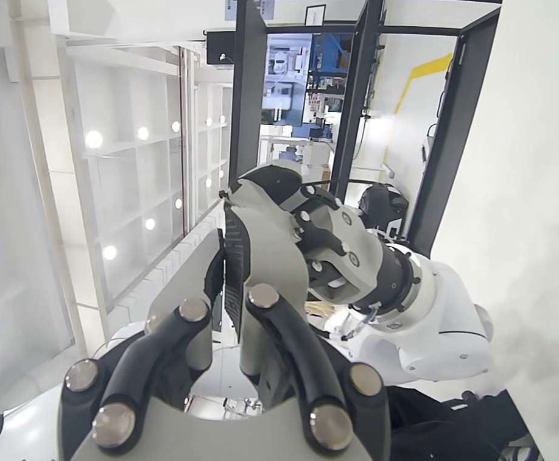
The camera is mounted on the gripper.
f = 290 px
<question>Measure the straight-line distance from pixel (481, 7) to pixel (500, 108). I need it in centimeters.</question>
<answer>That's roughly 170.0 cm.</answer>
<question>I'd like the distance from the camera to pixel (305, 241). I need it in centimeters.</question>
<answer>Maybe 21.7 cm.</answer>
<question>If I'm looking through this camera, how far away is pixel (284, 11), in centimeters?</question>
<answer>Pixel (284, 11) sits about 311.9 cm away.</answer>
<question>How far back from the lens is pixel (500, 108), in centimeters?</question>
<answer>Around 41.0 cm.</answer>
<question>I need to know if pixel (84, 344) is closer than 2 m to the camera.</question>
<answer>No</answer>
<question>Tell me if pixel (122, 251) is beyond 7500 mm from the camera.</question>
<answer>No</answer>
